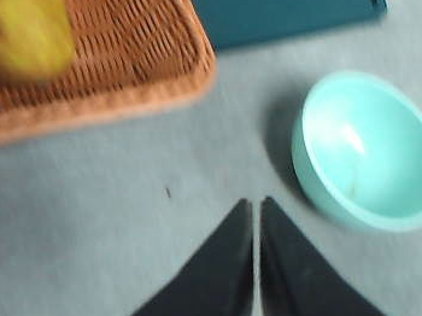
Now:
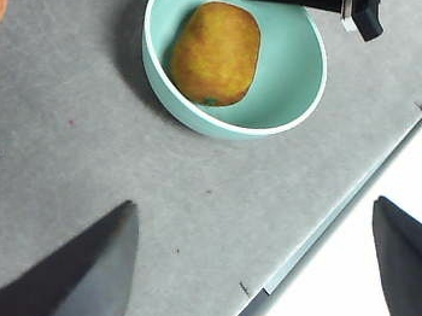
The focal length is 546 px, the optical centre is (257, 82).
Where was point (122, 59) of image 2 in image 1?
[271, 142]
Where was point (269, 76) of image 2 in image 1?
[387, 183]
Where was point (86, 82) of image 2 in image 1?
[241, 153]
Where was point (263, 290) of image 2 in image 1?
out of view
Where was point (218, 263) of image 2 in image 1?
out of view
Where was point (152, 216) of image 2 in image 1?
hidden
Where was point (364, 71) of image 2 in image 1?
out of view
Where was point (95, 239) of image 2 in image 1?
on the gripper
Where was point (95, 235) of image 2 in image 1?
on the gripper
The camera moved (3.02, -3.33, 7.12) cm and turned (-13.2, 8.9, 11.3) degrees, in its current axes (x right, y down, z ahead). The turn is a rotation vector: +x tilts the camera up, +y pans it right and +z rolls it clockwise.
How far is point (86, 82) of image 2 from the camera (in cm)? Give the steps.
Same point in image 1: (241, 153)
Lens distortion: small
Without the rotation = (241, 153) rotated by (13.2, -8.9, -11.3) degrees = (157, 38)
Parallax in x = 157 − 86 = 71 px
Pixels from centre = 157 − 257 = -100 px
Depth = (focal length × move right − pixels from centre × move ahead) ÷ parallax = (546 × 3.02 − (-100) × 7.12) ÷ 71 = (1648.92 − (-712)) ÷ 71 = 2360.92 ÷ 71 = 33.3 cm
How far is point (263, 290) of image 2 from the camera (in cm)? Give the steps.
Same point in image 1: out of view, so can't triangulate
Depth ≈ 32.9 cm
